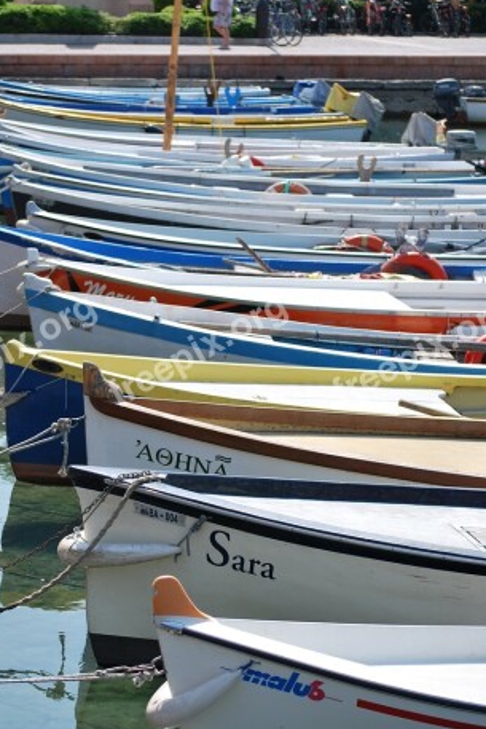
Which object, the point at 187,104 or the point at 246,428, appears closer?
the point at 246,428

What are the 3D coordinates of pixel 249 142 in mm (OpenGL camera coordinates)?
(72, 2517, -20176)

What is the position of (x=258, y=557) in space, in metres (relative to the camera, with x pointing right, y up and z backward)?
(0.07, -0.83, -7.60)

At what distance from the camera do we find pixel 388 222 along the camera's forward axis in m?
15.6

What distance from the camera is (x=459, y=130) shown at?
2263 centimetres

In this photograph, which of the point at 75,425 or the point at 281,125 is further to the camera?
the point at 281,125

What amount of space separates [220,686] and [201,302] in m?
6.04

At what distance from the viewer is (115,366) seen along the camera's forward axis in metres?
10.3

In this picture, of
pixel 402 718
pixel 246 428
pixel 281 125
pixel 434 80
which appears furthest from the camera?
pixel 434 80

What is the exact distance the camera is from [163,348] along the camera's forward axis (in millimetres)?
11223

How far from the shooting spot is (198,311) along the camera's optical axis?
38.4 feet

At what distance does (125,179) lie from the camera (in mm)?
16761

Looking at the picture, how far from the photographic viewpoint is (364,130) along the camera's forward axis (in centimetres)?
2189

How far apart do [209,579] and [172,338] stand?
3.64 metres

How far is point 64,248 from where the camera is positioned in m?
13.4

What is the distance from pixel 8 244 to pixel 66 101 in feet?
30.8

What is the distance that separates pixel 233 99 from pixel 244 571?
661 inches

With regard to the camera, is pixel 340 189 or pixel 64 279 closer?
pixel 64 279

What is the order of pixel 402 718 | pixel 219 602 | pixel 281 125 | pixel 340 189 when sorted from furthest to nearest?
pixel 281 125
pixel 340 189
pixel 219 602
pixel 402 718

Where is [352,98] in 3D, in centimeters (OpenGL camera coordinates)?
(141, 341, -2276)

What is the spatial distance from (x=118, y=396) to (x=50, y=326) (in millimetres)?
2897

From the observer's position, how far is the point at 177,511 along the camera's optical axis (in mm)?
7650

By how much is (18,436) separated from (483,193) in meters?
7.81
